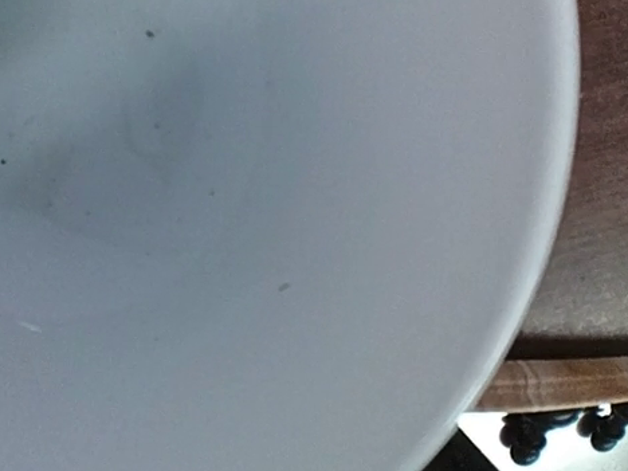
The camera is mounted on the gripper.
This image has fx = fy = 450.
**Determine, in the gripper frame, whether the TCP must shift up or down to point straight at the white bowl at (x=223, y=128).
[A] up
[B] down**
A

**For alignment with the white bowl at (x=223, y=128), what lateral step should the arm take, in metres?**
0.017 metres left

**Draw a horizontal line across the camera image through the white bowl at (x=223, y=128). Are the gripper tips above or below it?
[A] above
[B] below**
B

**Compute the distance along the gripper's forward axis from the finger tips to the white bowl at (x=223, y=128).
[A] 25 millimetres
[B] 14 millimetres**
B

